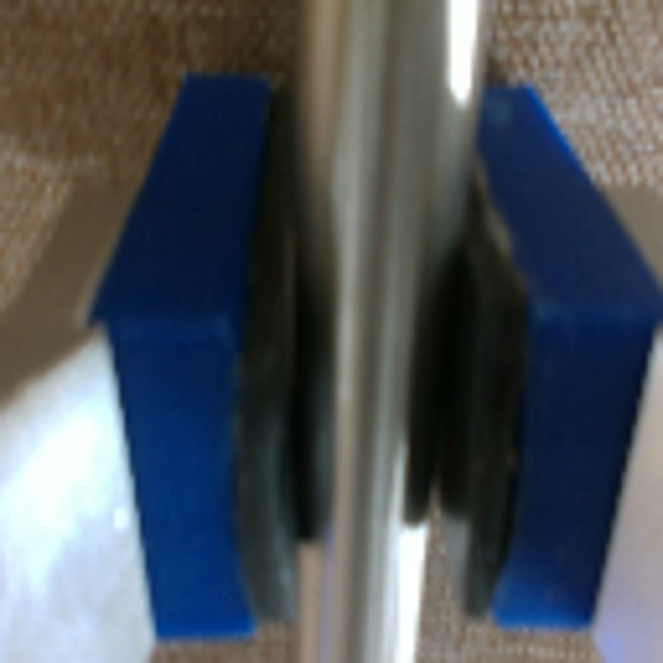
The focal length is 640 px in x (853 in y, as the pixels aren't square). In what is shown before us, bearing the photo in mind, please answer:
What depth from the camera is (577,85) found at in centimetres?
20.7

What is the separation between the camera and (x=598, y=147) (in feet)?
0.700

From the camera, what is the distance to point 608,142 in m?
0.213
